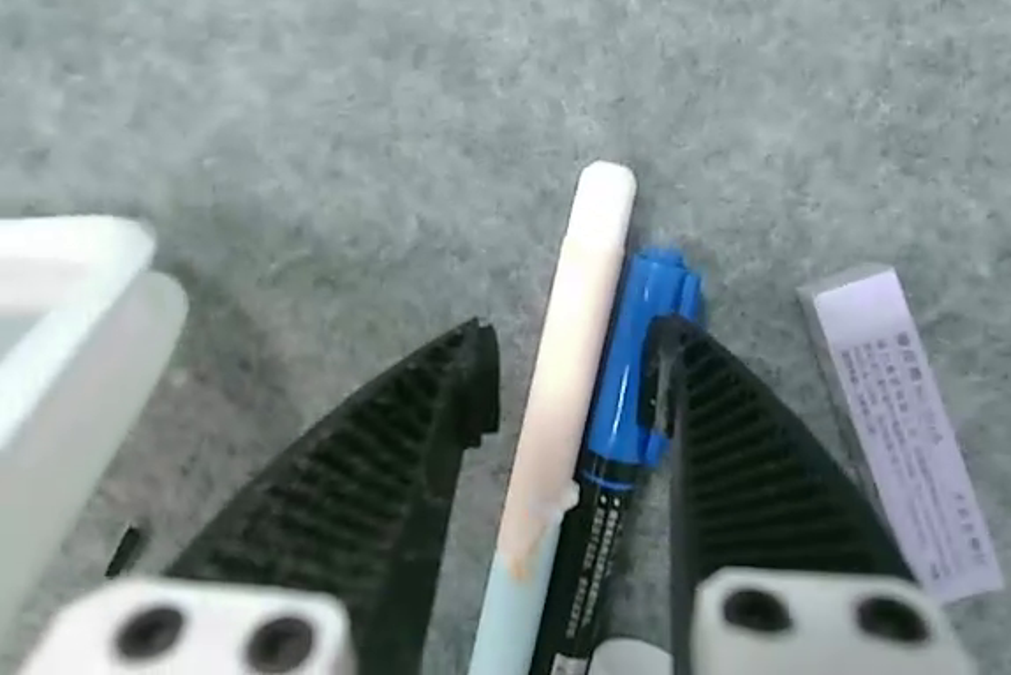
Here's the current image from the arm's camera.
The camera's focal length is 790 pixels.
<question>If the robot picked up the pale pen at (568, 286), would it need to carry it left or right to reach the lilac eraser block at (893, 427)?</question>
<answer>right</answer>
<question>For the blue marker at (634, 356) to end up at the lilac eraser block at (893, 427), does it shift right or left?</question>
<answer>right</answer>
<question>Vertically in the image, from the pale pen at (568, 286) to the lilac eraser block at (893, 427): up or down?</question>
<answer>down</answer>
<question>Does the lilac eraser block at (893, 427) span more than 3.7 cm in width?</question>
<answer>No.</answer>
